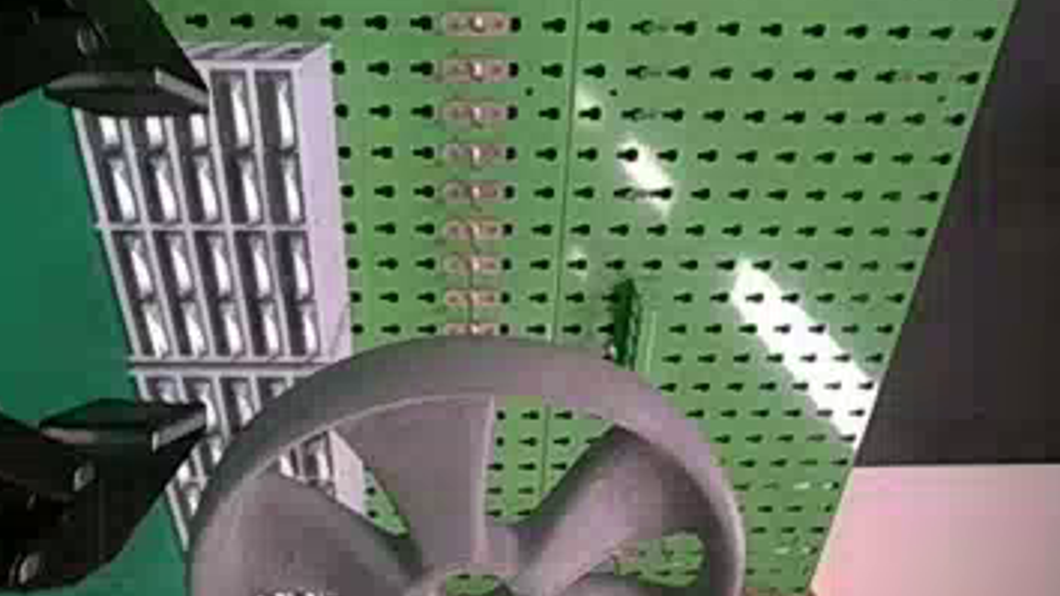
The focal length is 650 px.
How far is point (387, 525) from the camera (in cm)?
104.2
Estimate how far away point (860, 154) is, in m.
0.812
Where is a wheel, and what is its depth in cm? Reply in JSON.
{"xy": [408, 396], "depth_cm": 27.2}
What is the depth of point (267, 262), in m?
0.672
